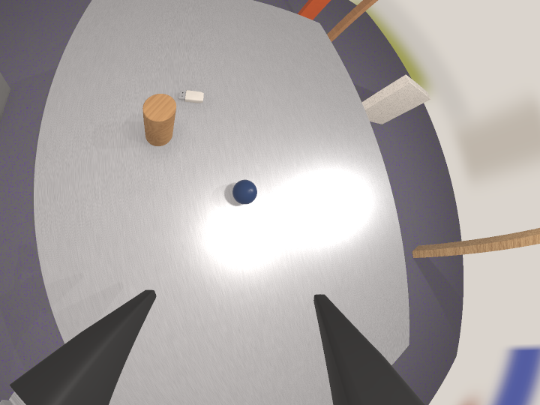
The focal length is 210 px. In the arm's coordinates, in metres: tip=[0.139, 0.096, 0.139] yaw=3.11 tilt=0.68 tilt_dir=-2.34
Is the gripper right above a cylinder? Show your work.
Cylinder: at (159, 118)
Spot straight below the gripper: (186, 262)
Offset right in the image ≈ -0.056 m
Offset up in the image ≈ 0.183 m
Image right, in the arm's axes = (cos(yaw), sin(yaw)) = (cos(3.11), sin(3.11)) = (-1.000, 0.032)
Image up, in the arm's axes = (-sin(yaw), cos(yaw)) = (-0.032, -1.000)
Move = offset right · image right + offset up · image up = -0.056 · (-1.000, 0.032) + 0.183 · (-0.032, -1.000) = (0.050, -0.185) m
New position = tip + move = (0.139, 0.096) + (0.050, -0.185) = (0.189, -0.089) m
Length of the move = √(0.050² + (-0.185)²) = 0.192 m
Lined up (within 0.02 m)? 0.192 ≥ 0.02, so no
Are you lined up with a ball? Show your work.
Ball: at (244, 192)
Spot straight below the gripper: (186, 262)
Offset right in the image ≈ 0.082 m
Offset up in the image ≈ 0.105 m
Image right, in the arm's axes = (cos(yaw), sin(yaw)) = (cos(3.11), sin(3.11)) = (-1.000, 0.032)
Image up, in the arm's axes = (-sin(yaw), cos(yaw)) = (-0.032, -1.000)
Move = offset right · image right + offset up · image up = 0.082 · (-1.000, 0.032) + 0.105 · (-0.032, -1.000) = (-0.085, -0.102) m
New position = tip + move = (0.139, 0.096) + (-0.085, -0.102) = (0.054, -0.006) m
Length of the move = √((-0.085)² + (-0.102)²) = 0.133 m
Lined up (within 0.02 m)? 0.133 ≥ 0.02, so no
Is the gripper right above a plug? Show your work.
Plug: at (191, 96)
Spot straight below the gripper: (186, 262)
Offset right in the image ≈ -0.015 m, ignoring height (the point only appears right of the landing spot because of the viewpoint)
Offset up in the image ≈ 0.285 m
Image right, in the arm's axes = (cos(yaw), sin(yaw)) = (cos(3.11), sin(3.11)) = (-1.000, 0.032)
Image up, in the arm's axes = (-sin(yaw), cos(yaw)) = (-0.032, -1.000)
Move = offset right · image right + offset up · image up = -0.015 · (-1.000, 0.032) + 0.285 · (-0.032, -1.000) = (0.006, -0.285) m
New position = tip + move = (0.139, 0.096) + (0.006, -0.285) = (0.145, -0.189) m
Length of the move = √(0.006² + (-0.285)²) = 0.285 m
Lined up (within 0.02 m)? 0.285 ≥ 0.02, so no
